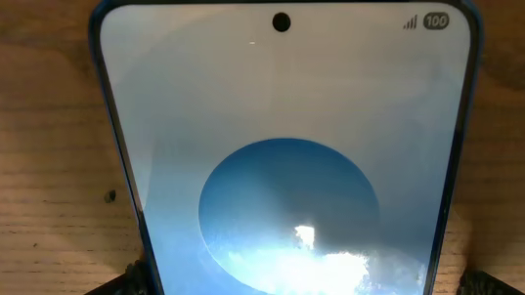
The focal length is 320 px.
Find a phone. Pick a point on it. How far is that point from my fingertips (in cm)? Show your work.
Where the fingertips would meet: pixel (306, 288), depth ≈ 9.5 cm
Phone: pixel (288, 104), depth ≈ 6.8 cm
Forward = object depth - fingertip depth = 6.8 - 9.5 = -2.7 cm
Right of the fingertips ≈ -0.3 cm
Down from the fingertips ≈ -4.9 cm
Distance = √(forward² + right² + down²) = √((-2.7)² + (-0.3)² + (-4.9)²) = 5.6 cm
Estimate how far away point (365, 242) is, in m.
0.081
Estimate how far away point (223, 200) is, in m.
0.077
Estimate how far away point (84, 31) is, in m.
0.067
